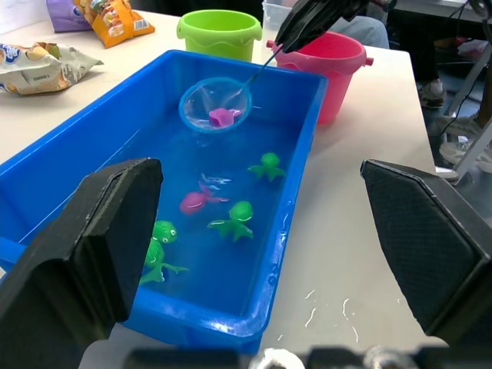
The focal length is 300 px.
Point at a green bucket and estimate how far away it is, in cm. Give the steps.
Position in the image: (224, 34)
Opposite edges: (177, 25), (260, 39)
Apparent span = √((260 − 177)² + (39 − 25)²) = 84 px
True span ≈ 10.9 cm
Distance = focal length × true span / apparent span = 300 × 10.9 / 84 = 38.9 cm
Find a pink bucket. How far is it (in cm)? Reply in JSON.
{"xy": [344, 50], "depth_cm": 38.1}
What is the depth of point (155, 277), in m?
0.20
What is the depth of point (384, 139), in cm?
38.7
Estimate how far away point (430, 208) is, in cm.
6.5
